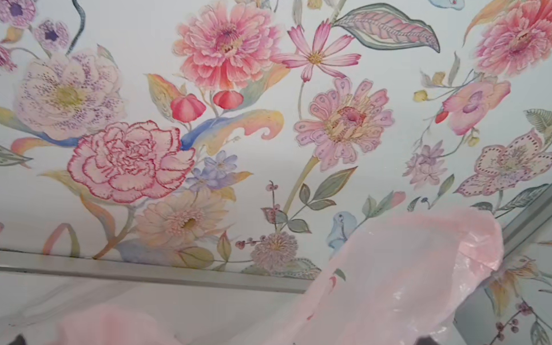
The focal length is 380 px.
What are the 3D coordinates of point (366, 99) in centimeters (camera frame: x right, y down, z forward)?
(12.1, -9.7, 55.0)

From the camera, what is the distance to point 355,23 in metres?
0.468

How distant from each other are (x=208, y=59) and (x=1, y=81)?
0.224m

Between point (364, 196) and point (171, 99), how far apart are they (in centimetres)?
38.3

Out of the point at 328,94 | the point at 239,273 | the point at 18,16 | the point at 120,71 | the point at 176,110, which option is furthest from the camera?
the point at 239,273

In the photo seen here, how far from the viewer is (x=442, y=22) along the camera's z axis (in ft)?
1.662

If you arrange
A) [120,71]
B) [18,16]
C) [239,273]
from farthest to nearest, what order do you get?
[239,273]
[120,71]
[18,16]

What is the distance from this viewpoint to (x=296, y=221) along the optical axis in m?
0.674

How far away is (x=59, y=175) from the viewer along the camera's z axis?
45.9 cm

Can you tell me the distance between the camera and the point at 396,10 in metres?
0.474

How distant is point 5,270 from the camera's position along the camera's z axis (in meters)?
0.464

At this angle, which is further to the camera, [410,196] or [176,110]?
[410,196]

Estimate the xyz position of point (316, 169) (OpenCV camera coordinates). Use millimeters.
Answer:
(56, -8, 610)

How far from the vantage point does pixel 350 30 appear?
0.472m

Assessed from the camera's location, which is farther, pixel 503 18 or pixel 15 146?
pixel 503 18

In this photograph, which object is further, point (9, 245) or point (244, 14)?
point (9, 245)

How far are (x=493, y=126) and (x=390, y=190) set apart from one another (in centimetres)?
18.2

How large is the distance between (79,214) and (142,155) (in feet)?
0.409

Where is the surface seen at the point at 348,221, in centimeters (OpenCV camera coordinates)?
(12.1, 7.8, 72.1)

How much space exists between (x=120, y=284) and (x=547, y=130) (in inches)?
28.22

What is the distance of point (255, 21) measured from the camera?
42.4cm

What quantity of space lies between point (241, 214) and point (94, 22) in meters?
0.351

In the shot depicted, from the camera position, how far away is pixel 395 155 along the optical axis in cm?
64.7
